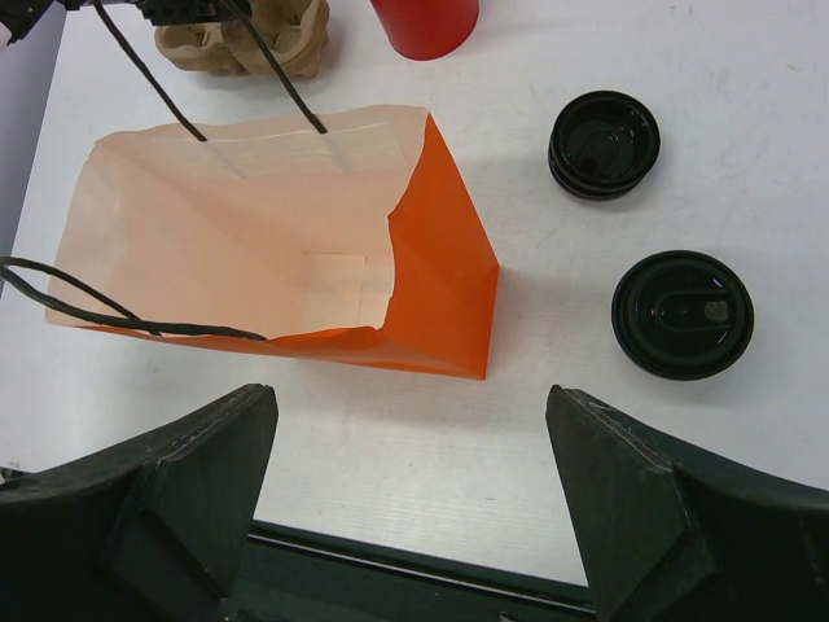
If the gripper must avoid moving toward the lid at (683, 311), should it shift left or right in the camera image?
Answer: Left.
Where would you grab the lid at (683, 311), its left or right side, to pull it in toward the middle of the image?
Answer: Left.
